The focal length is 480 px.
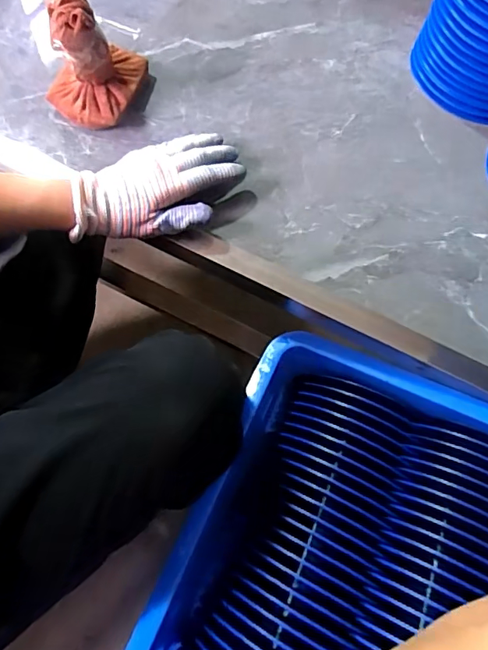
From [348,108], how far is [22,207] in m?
0.378

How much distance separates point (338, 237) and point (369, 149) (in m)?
0.124

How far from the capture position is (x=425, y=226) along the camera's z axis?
50.3 cm

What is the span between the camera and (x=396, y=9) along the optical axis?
59.6 centimetres

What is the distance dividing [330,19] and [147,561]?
822 millimetres

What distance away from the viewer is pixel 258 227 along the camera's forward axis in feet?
1.602

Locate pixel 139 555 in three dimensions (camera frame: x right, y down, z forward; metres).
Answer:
(-0.158, 0.335, 0.813)

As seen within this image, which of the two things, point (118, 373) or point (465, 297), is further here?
point (465, 297)

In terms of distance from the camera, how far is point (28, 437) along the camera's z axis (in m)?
0.382

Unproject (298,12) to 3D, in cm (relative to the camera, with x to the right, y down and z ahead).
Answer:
(7.3, -41.8, 58.2)

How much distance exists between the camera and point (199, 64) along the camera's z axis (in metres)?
0.545

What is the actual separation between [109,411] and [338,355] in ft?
0.797

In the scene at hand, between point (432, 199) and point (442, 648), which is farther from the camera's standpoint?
point (432, 199)

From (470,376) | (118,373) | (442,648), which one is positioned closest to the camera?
(442,648)

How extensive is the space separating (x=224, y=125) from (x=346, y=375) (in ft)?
1.007

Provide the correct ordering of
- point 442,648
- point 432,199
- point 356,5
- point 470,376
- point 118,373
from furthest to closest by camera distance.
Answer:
point 356,5, point 432,199, point 470,376, point 118,373, point 442,648

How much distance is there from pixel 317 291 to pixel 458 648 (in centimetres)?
27.2

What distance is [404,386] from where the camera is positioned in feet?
1.627

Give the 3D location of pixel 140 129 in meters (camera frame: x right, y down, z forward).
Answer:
(-0.116, -0.220, 0.511)

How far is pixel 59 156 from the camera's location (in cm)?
49.3

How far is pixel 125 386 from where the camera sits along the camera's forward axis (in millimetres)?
378

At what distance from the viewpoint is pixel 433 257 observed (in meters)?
0.494

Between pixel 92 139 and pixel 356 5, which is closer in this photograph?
pixel 92 139
